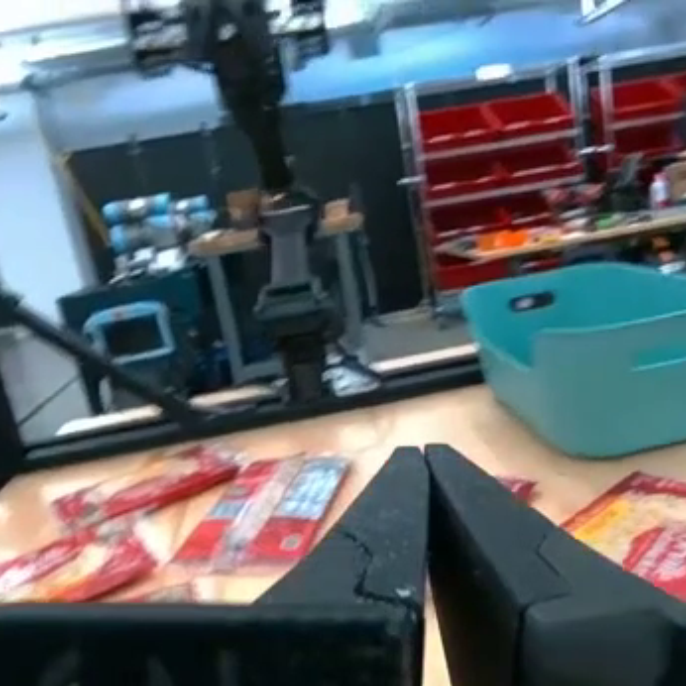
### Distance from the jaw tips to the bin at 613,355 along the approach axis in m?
Roughly 0.370 metres.

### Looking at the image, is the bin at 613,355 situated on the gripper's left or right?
Right.

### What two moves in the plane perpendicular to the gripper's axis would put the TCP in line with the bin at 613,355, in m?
0.188 metres right; 0.115 metres down.

